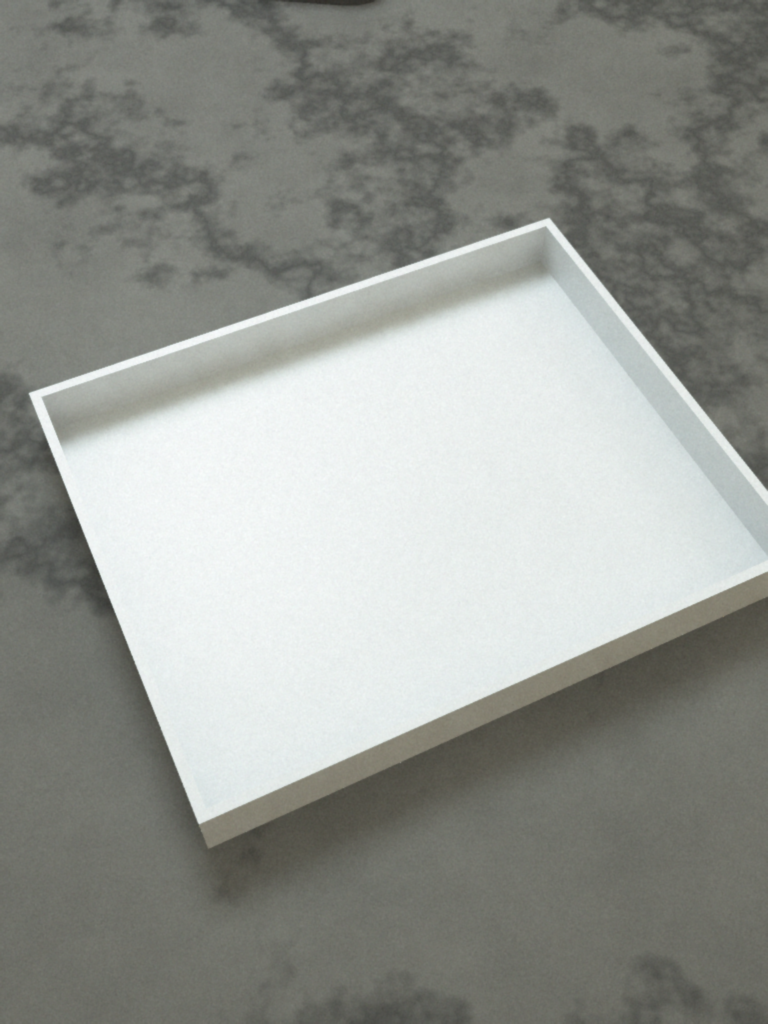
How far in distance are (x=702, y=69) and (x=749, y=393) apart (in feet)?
0.689

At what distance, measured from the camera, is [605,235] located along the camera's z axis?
515mm

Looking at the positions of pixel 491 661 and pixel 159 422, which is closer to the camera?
pixel 491 661

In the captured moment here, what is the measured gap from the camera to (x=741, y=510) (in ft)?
1.391

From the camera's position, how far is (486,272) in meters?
0.491

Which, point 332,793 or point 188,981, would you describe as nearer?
point 188,981

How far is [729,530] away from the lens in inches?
16.73

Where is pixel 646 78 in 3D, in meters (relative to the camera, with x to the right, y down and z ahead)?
(0.130, -0.215, 0.577)

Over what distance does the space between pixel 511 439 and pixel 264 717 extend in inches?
5.73

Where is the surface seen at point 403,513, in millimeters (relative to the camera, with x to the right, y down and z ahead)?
(7, 1, 428)

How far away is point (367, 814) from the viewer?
0.368 meters

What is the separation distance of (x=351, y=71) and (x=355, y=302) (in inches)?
6.86

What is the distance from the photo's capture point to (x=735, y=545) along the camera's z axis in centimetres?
42.1

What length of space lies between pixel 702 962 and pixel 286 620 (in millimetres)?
171

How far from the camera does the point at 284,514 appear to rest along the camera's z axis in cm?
42.8

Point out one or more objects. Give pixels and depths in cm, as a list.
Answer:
- tray [397,517]: 42.7 cm

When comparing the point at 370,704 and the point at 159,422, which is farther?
the point at 159,422

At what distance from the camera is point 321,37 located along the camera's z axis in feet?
1.951
